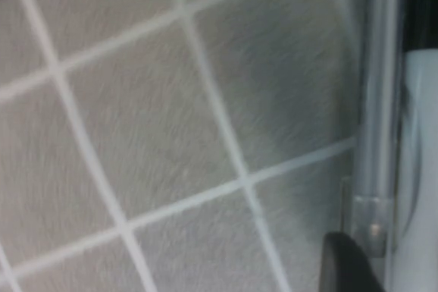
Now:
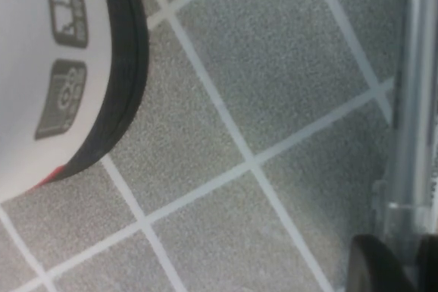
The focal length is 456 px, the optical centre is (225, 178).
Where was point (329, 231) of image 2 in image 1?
[251, 109]
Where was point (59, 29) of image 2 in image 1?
out of view
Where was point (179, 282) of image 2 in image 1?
[87, 147]
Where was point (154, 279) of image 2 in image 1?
[60, 140]
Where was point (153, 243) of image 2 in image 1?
[63, 99]
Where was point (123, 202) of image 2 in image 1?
[37, 48]
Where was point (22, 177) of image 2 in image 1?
out of view
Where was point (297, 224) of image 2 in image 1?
[219, 97]
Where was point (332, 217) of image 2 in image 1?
[256, 93]
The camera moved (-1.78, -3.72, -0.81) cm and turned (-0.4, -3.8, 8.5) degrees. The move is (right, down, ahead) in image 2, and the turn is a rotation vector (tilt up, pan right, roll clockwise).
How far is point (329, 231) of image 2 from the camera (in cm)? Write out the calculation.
In image 1: (251, 109)
Lens distortion: small
Corrected for the turn = (251, 109) rotated by (0.4, 3.8, -8.5) degrees = (271, 100)
Disparity in y = 100 − 231 = -131 px
Pixels from centre = 100 − 178 = -78 px
Depth = (focal length × move down − pixels from centre × move ahead) / disparity = (456 × (-3.72) − (-78) × (-0.81)) / (-131) = (-1696.32 − 63.18) / (-131) = -1759.5 / (-131) = 13.4 cm
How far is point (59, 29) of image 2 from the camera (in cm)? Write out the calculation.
In image 1: out of view, so can't triangulate
Depth by eye ≈ 8.1 cm
